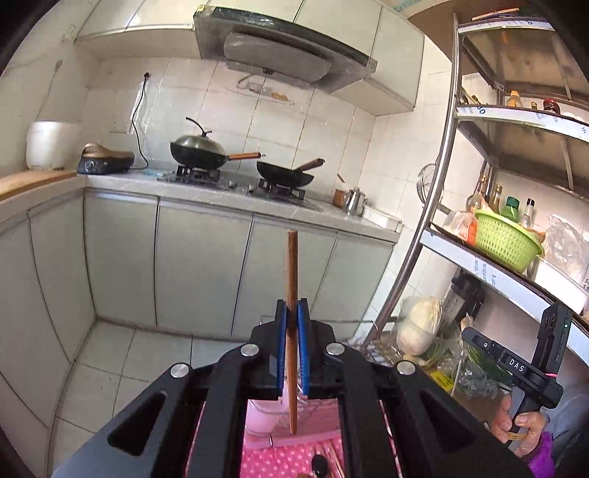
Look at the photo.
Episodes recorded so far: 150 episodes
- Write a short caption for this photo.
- A gripper holds a wooden stick upright in a tiled kitchen with pans on the stove.
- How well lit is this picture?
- Bright and evenly lit
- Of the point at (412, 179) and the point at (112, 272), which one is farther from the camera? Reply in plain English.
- The point at (412, 179) sits farther back.
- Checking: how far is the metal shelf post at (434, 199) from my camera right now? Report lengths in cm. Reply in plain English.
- 53.4 centimetres.
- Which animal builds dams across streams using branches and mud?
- Beavers build dams across streams using branches and mud.
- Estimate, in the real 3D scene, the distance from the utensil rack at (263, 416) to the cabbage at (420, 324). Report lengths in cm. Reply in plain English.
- Roughly 49.9 centimetres in a straight line.
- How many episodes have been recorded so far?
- So far, 150 episodes have been recorded.
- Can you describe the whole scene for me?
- This is a kitchen with pale cabinets, white wall tiles and a range hood above a stove with two pans on it. On the right, a metal shelf holds bottles, a green basket and other kitchen items. In the foreground, a dark gripper with blue pads holds a thin wooden stick, and a hand grips another dark device at the right edge.
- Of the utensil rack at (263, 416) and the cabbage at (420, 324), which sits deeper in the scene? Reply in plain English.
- Looks like the cabbage.
